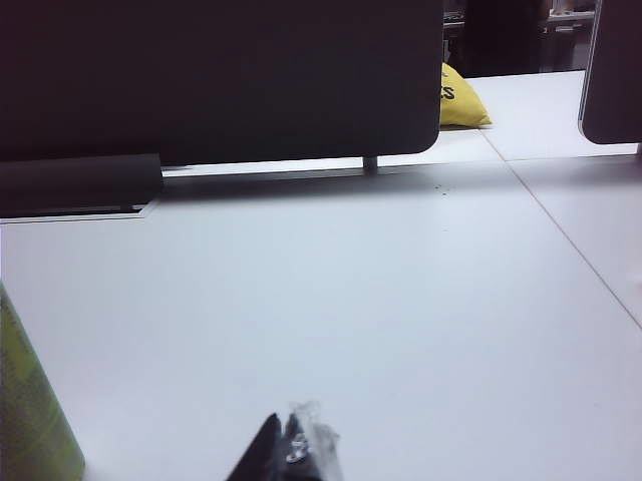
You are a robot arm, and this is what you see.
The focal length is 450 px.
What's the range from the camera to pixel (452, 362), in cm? I'd say 32.9 centimetres.
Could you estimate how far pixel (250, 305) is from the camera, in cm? 41.2 centimetres or so.
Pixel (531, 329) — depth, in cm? It's roughly 35.3 centimetres from the lens.
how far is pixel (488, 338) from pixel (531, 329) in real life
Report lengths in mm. Roughly 36 millimetres.
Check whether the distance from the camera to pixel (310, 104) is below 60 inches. yep
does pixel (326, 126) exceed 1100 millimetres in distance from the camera nope
